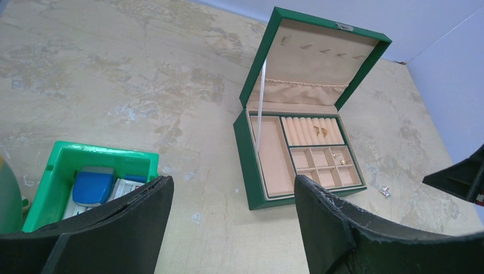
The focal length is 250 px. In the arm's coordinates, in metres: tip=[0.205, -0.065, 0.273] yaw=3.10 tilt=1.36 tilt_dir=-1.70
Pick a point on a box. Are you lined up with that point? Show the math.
Box: at (318, 54)
Spot straight below the gripper: (175, 237)
Gap right in the picture ≈ 0.177 m
Gap up in the picture ≈ 0.280 m
Picture right, in the arm's axes = (cos(yaw), sin(yaw)) = (cos(3.10), sin(3.10)) = (-0.999, 0.042)
Picture up, in the arm's axes = (-sin(yaw), cos(yaw)) = (-0.042, -0.999)
Move = gap right * picture right + gap up * picture up = 0.177 * (-0.999, 0.042) + 0.280 * (-0.042, -0.999) = (-0.189, -0.272) m
Target = tip + move = (0.205, -0.065) + (-0.189, -0.272) = (0.016, -0.337) m
Distance to move = sqrt((-0.189)^2 + (-0.272)^2) = 0.331 m
Lined up (within 0.02 m)? 0.331 >= 0.02, so no
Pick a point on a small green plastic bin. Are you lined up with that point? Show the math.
Small green plastic bin: at (73, 155)
Spot straight below the gripper: (175, 237)
Gap right in the picture ≈ -0.145 m
Gap up in the picture ≈ 0.080 m
Picture right, in the arm's axes = (cos(yaw), sin(yaw)) = (cos(3.10), sin(3.10)) = (-0.999, 0.042)
Picture up, in the arm's axes = (-sin(yaw), cos(yaw)) = (-0.042, -0.999)
Move = gap right * picture right + gap up * picture up = -0.145 * (-0.999, 0.042) + 0.080 * (-0.042, -0.999) = (0.141, -0.086) m
Target = tip + move = (0.205, -0.065) + (0.141, -0.086) = (0.346, -0.151) m
Distance to move = sqrt(0.141^2 + (-0.086)^2) = 0.165 m
Lined up (within 0.02 m)? 0.165 >= 0.02, so no
